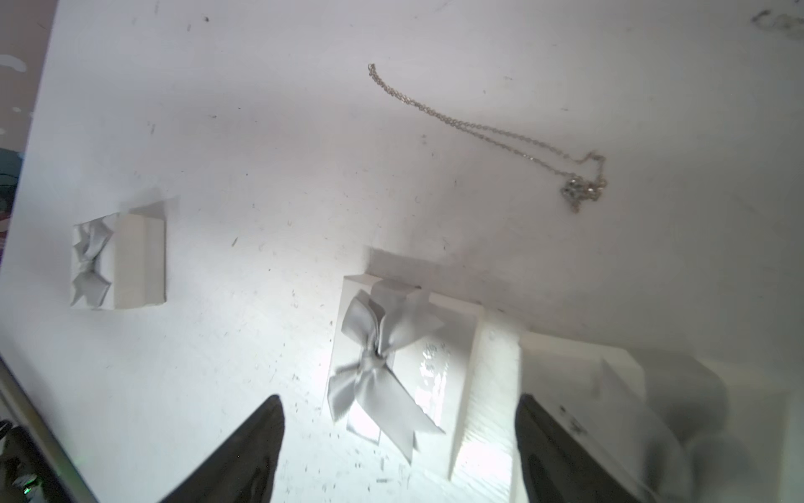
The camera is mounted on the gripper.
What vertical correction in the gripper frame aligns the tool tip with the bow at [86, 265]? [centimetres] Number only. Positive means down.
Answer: 2.5
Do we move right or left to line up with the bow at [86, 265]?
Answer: left
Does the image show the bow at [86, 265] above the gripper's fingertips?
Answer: yes
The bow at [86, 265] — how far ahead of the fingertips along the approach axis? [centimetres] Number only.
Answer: 13.3
